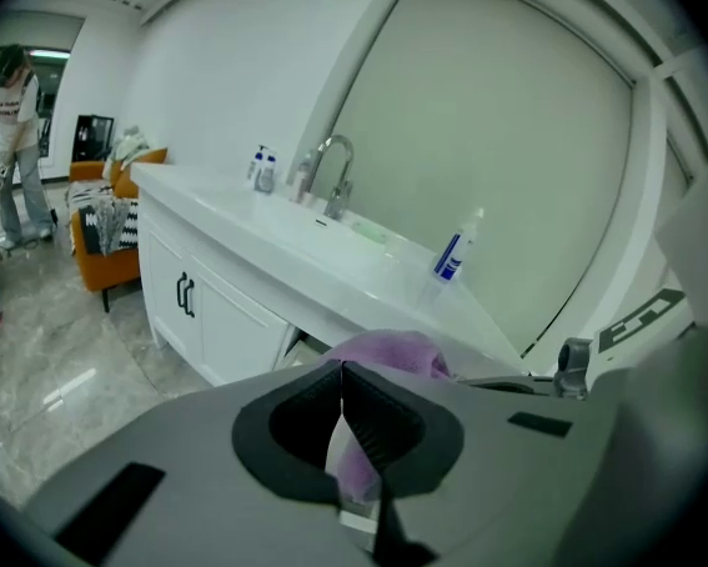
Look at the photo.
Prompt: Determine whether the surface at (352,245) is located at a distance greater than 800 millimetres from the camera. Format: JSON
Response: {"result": false}

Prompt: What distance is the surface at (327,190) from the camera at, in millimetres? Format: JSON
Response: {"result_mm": 832}

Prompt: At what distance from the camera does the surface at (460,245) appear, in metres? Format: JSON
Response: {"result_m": 0.503}

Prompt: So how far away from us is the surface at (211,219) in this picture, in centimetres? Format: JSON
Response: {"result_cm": 24.4}

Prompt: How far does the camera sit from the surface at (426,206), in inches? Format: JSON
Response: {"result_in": 30.2}

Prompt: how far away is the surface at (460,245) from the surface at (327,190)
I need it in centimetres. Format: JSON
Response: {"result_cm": 63.9}

